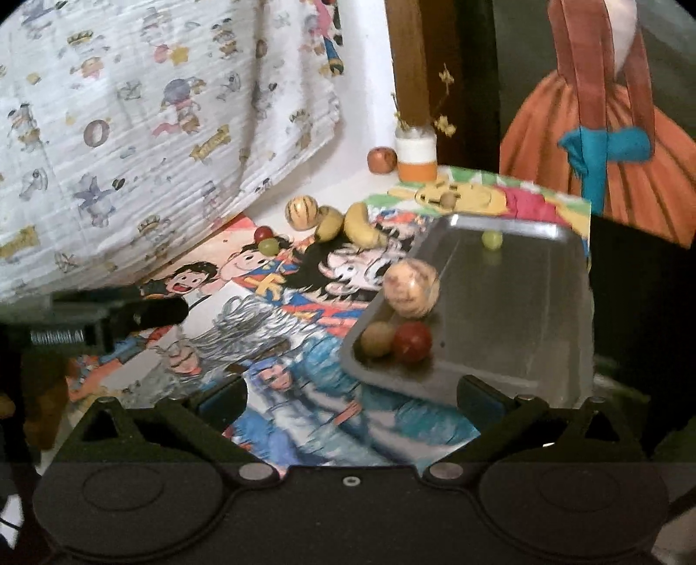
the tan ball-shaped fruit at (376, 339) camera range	10.4 inches
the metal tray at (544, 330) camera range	10.0 inches
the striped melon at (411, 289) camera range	10.8 inches
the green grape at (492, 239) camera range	14.3 inches
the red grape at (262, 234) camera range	17.9 inches
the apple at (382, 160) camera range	25.7 inches
